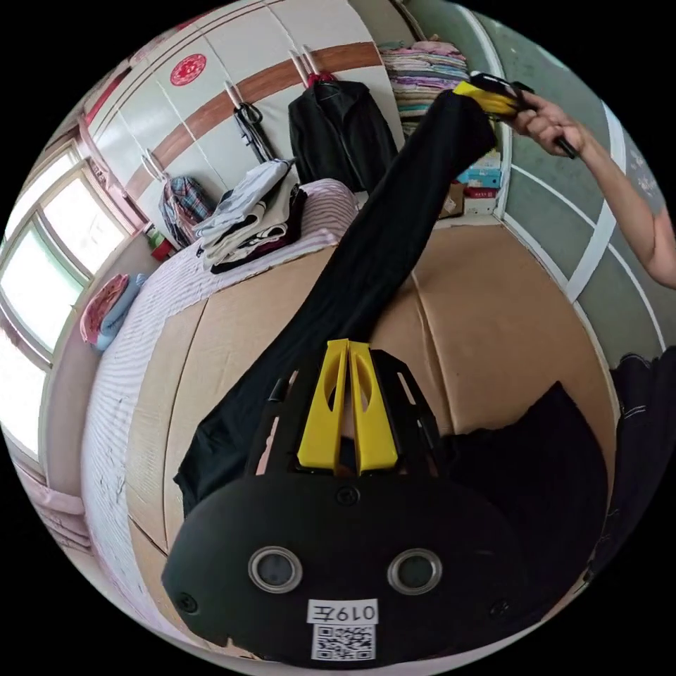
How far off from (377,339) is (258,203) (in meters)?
0.430

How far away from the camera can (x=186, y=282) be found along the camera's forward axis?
677 millimetres

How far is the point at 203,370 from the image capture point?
34.6 cm

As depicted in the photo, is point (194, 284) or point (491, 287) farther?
point (194, 284)

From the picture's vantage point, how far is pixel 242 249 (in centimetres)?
50.0

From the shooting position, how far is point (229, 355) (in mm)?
336

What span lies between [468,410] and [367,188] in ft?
5.183

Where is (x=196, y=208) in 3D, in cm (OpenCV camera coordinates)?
(-122.8, -115.7, 118.7)

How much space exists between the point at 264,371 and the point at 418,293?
0.839 feet

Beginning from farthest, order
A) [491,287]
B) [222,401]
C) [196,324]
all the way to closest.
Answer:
[196,324] → [222,401] → [491,287]

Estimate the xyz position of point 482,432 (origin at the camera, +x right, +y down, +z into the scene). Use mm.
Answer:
(143, 89, 157)

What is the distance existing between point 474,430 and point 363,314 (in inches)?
7.76

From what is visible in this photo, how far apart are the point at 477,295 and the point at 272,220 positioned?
1.552 feet

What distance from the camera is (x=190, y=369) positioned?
36.5cm

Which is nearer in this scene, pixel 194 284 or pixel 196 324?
pixel 196 324

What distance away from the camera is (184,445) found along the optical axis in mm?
274

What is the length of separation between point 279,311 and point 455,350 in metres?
0.285

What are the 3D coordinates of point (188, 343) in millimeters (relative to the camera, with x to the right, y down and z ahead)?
(-386, 0, 417)

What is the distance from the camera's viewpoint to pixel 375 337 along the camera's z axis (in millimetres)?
256

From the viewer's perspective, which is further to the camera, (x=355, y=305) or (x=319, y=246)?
(x=319, y=246)

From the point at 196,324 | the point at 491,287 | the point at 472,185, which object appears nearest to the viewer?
the point at 491,287

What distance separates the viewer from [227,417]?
26.8 cm

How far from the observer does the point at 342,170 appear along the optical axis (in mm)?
1090
